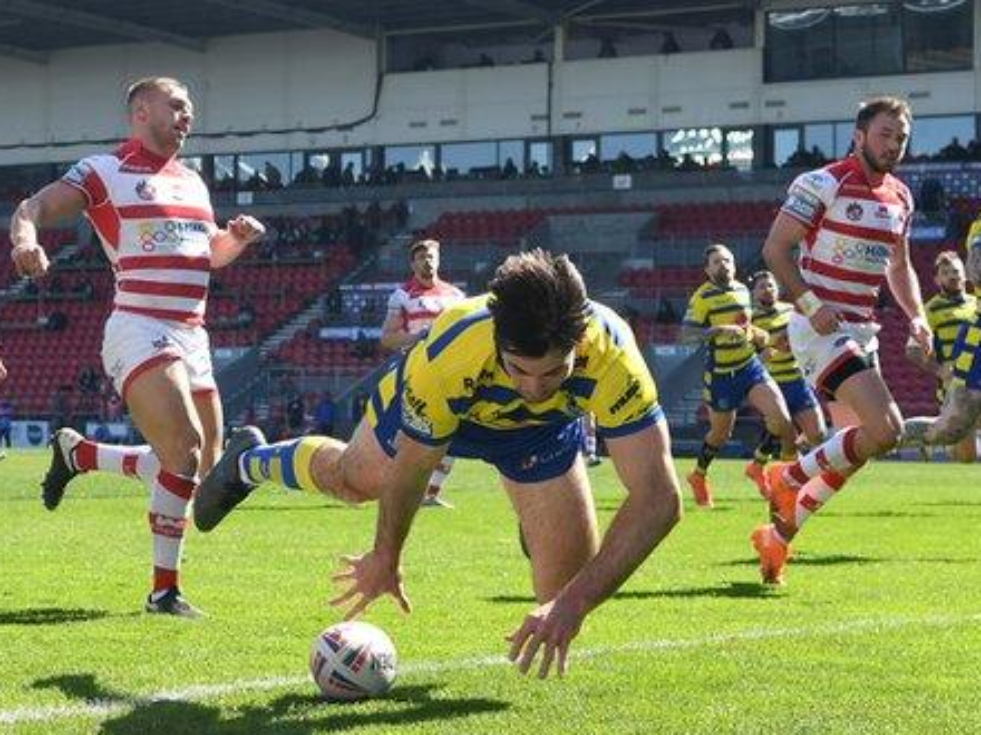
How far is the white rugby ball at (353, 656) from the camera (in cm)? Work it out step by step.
Endpoints: (309, 661), (398, 661)
True size ≈ 28.4 cm
Size in the image = 398 - 309 = 89 px
Focal length ≈ 1950 px
Distance from the camera = focal length · true size / size in the image = 1950 · 28.4 / 89 = 622.2 cm
